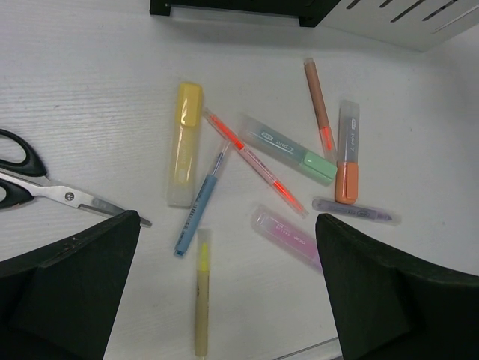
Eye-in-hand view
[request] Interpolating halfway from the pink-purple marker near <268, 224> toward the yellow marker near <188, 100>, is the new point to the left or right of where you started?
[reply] left
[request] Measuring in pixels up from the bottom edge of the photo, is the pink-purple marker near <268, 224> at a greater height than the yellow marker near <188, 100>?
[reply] no
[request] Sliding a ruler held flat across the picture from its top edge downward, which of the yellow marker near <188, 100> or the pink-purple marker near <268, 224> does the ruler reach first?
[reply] the yellow marker
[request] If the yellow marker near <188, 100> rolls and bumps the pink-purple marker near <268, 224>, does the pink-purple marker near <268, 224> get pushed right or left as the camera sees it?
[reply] right
